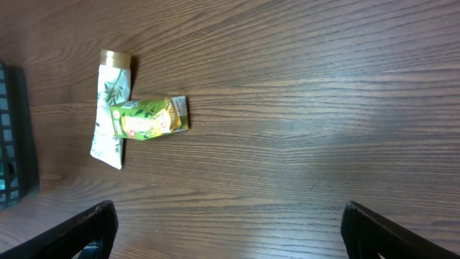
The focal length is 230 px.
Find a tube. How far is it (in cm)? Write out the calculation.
Pixel: (113, 81)
Edge pixels: (106, 162), (117, 52)
Apparent size = sqrt((117 - 106)^2 + (162 - 52)^2) = 111 px
Real size ≈ 20.4 cm
Depth = focal length * real size / apparent size = 230 * 20.4 / 111 = 42.3 cm
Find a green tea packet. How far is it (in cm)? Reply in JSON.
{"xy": [146, 119], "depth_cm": 35.4}
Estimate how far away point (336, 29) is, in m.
0.286
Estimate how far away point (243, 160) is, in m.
0.342
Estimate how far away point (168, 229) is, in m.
0.405
